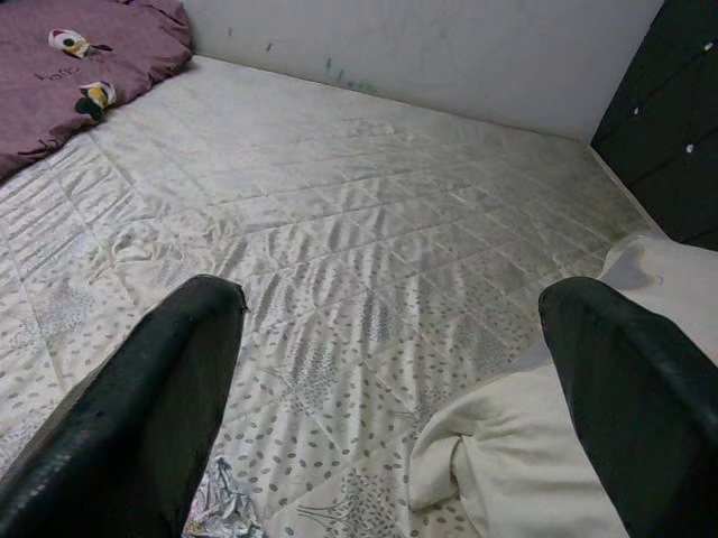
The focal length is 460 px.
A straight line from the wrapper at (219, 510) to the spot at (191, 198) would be 0.529 meters long.
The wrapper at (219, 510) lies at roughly 0.363 meters from the camera.
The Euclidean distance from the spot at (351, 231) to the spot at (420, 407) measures 0.345 meters.
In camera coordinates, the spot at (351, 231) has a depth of 0.771 meters.
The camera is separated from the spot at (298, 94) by 1.259 meters.
